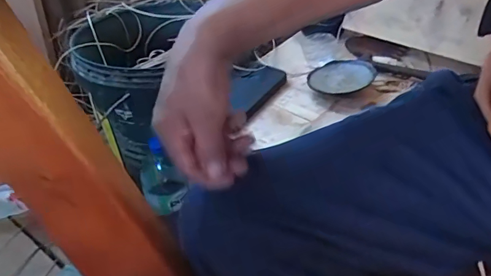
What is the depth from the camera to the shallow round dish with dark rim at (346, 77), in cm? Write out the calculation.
Edge pixels: (307, 77), (377, 75)
Physical span across the view ≈ 10.5 cm
Span in the image = √((377 − 307)² + (77 − 75)²) = 70 px
Focal length ≈ 420 px
Distance = focal length × physical span / span in the image = 420 × 10.5 / 70 = 63.0 cm
